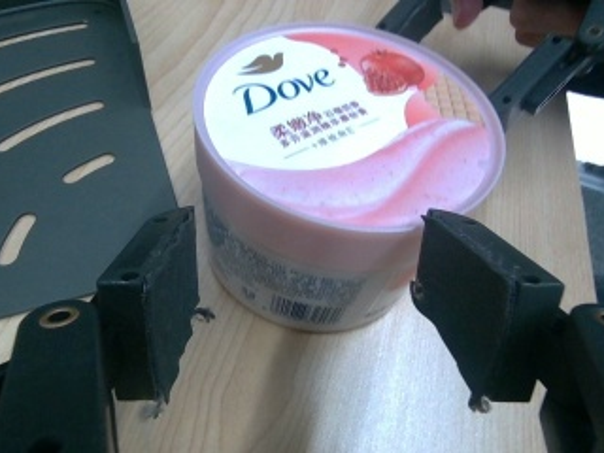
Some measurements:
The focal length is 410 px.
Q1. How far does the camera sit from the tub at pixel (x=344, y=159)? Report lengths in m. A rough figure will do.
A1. 0.11 m

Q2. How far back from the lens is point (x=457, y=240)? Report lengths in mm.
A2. 86 mm

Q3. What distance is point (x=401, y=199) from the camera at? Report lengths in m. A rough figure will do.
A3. 0.11 m

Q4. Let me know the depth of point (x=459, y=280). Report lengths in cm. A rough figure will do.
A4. 9 cm

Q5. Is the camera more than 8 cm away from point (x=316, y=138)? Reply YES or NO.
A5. YES

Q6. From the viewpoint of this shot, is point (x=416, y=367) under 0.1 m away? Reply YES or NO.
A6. NO

